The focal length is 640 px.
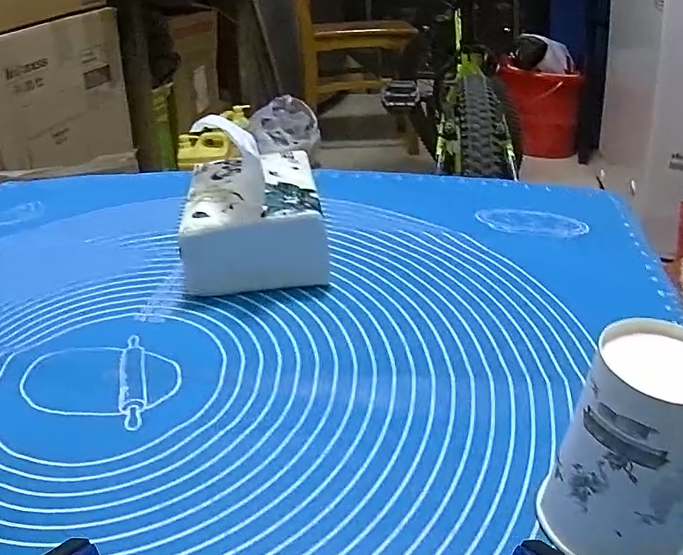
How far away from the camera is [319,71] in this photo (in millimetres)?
2154

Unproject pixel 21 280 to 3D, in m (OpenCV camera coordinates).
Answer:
(-0.239, -0.005, 0.445)

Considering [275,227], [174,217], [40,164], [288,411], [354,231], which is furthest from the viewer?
[40,164]

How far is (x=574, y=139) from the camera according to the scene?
2.07 metres

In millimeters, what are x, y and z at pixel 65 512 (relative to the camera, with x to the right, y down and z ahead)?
(-118, 96, 243)

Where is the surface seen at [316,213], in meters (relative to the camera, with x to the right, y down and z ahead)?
(-0.014, -0.039, 0.384)

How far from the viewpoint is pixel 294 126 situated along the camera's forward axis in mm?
1903

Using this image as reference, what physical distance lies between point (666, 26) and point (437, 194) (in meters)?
1.02

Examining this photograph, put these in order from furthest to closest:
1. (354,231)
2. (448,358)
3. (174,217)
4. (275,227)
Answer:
(174,217), (354,231), (275,227), (448,358)

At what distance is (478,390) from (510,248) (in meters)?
0.17

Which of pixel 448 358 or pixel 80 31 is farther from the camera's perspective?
pixel 80 31

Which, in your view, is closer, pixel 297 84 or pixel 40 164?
pixel 40 164

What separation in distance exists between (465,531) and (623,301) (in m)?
0.22

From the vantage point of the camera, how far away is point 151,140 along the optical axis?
57.50 inches

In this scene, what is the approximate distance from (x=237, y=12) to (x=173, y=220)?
1.57m

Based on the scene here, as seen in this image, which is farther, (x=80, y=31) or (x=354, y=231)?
(x=80, y=31)

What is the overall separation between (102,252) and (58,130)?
2.630 feet

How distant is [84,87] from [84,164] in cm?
16.0

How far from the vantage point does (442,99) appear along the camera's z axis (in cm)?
115.6

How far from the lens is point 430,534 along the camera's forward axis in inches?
9.07

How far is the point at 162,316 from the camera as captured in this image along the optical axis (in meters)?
0.39

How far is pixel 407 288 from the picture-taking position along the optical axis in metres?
0.40

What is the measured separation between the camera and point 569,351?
1.108 ft
